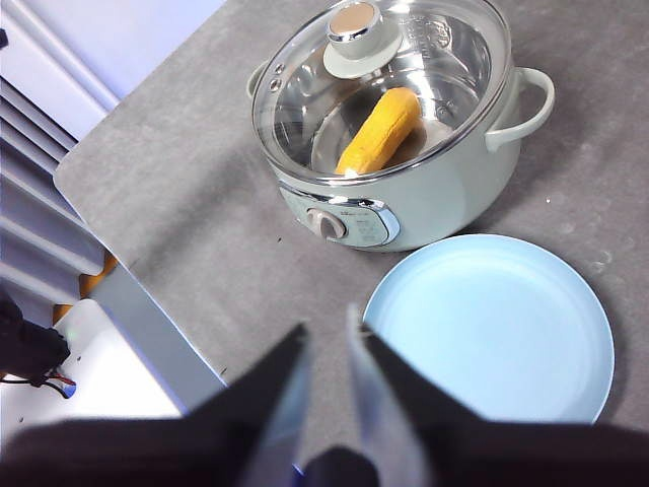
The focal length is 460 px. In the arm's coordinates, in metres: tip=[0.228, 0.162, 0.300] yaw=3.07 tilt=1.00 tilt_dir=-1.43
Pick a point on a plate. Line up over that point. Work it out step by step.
Plate: at (493, 327)
Spot straight below the gripper: (440, 473)
Error right in the image ≈ 0.059 m
Error up in the image ≈ 0.110 m
Image right, in the arm's axes = (cos(yaw), sin(yaw)) = (cos(3.07), sin(3.07)) = (-0.997, 0.072)
Image up, in the arm's axes = (-sin(yaw), cos(yaw)) = (-0.072, -0.997)
Move = error right × image right + error up × image up = 0.059 × (-0.997, 0.072) + 0.110 × (-0.072, -0.997) = (-0.067, -0.105) m
New position = tip + move = (0.228, 0.162) + (-0.067, -0.105) = (0.161, 0.057) m
Length of the move = √((-0.067)² + (-0.105)²) = 0.125 m
Lined up already (within 0.02 m)? 0.125 ≥ 0.02, so no
